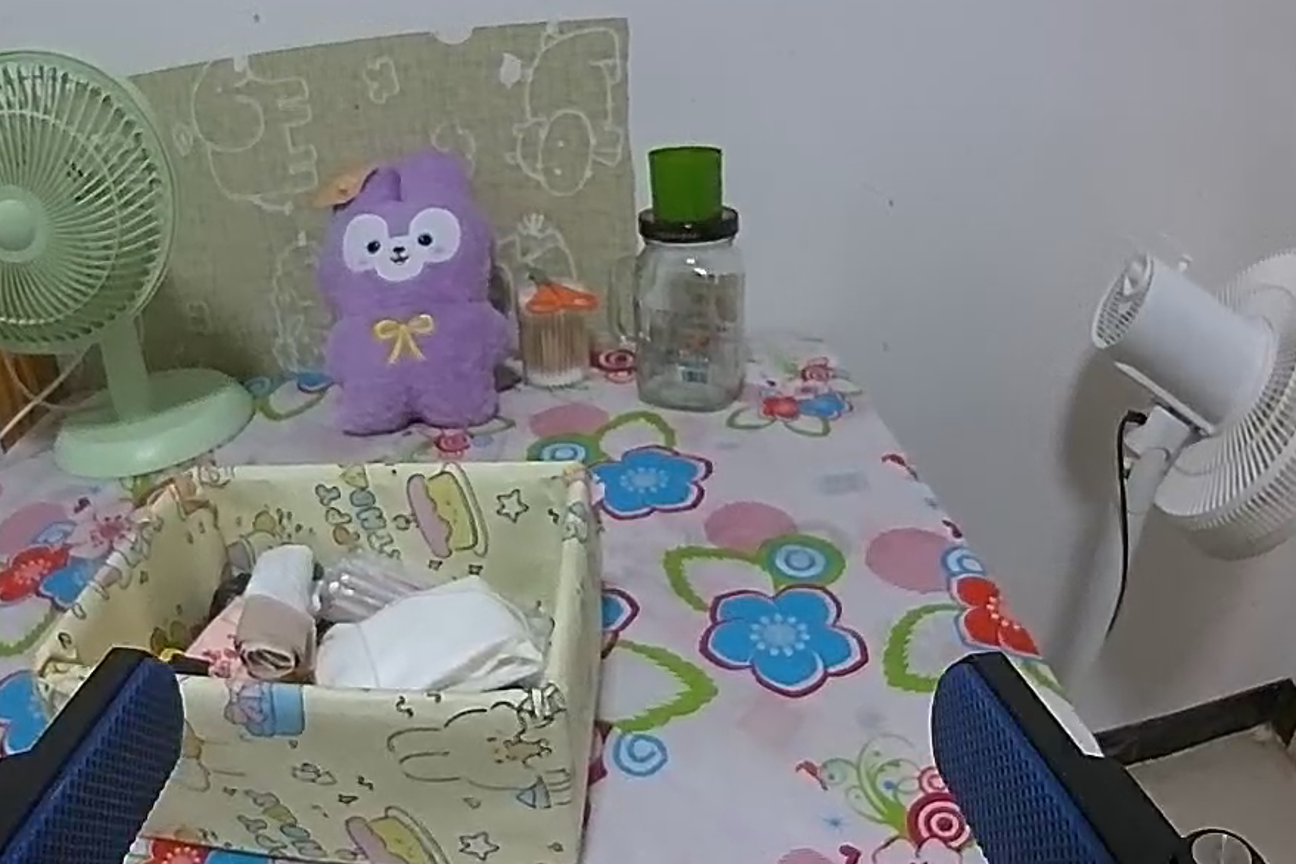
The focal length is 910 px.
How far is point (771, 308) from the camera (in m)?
0.780
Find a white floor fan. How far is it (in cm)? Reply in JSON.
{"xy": [1239, 397], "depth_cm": 59.9}
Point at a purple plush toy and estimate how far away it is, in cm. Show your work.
Position in the image: (407, 297)
Edge pixels: (325, 299), (491, 285)
Size in pixels = √((491 − 325)² + (299 − 285)²) = 167 px
Physical size ≈ 12.6 cm
Distance = focal length × physical size / size in pixels = 910 × 12.6 / 167 = 68.7 cm
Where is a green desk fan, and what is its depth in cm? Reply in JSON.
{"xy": [37, 244], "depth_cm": 51.4}
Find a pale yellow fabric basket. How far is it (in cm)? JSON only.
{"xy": [413, 785], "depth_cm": 28.0}
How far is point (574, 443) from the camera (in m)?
0.625
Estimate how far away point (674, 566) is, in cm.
48.1
